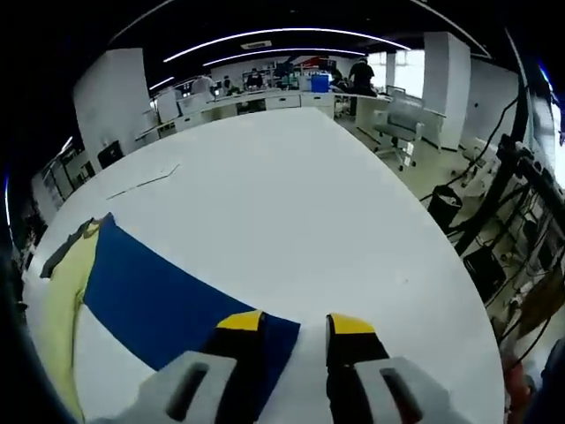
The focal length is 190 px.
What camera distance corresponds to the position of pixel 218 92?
395.9 cm

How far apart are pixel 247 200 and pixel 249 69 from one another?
6.102 meters

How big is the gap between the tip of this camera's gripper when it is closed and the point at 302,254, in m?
0.050

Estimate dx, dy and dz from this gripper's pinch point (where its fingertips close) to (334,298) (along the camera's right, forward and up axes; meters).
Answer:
(0.020, 0.007, 0.000)

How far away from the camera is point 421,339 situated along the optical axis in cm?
9.6

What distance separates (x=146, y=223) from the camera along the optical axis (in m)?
0.224

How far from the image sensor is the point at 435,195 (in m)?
1.028

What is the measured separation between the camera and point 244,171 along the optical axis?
296mm

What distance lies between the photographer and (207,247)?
0.181m

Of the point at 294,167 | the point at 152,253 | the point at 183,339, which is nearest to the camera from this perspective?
the point at 183,339

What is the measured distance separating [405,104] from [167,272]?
265.3 cm

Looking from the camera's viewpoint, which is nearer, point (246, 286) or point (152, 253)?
point (246, 286)

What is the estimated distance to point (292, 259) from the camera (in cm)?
16.4

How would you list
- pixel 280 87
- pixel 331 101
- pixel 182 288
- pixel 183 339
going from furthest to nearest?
1. pixel 280 87
2. pixel 331 101
3. pixel 182 288
4. pixel 183 339

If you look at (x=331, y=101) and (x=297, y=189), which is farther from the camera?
(x=331, y=101)

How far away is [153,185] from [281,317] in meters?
0.387

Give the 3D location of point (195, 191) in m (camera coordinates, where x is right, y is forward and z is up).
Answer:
(-0.158, 0.269, 0.058)

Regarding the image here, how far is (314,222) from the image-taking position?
196mm

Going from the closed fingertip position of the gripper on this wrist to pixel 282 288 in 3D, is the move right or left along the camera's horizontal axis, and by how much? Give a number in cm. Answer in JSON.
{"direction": "left", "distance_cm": 2.0}

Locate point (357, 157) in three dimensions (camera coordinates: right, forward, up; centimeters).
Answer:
(11.7, 31.0, 12.6)

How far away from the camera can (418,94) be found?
272.1 centimetres

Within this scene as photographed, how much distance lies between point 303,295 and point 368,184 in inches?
7.28

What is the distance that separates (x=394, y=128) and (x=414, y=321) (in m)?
2.322

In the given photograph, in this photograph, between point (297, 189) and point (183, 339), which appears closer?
point (183, 339)

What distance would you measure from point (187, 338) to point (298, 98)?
2250 millimetres

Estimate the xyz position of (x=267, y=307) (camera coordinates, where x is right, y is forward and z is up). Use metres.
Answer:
(-0.019, 0.133, -0.062)

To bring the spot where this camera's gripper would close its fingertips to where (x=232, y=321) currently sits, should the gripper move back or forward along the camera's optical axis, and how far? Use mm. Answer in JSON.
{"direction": "back", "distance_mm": 38}
